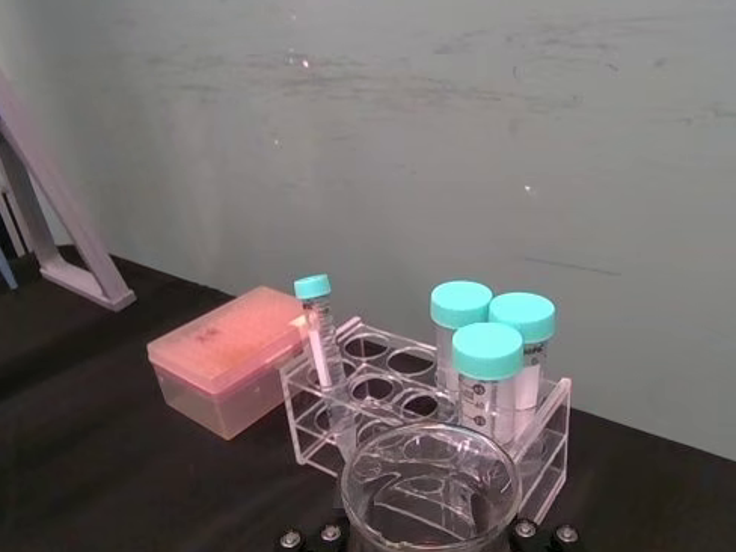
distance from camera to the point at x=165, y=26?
Looks like 946 mm.

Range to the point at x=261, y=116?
Approximately 898 mm.

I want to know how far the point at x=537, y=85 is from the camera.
618 mm.

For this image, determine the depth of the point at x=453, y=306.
The point at x=453, y=306 sits about 316 mm away.

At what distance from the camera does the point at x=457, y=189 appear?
735 mm, roughly.

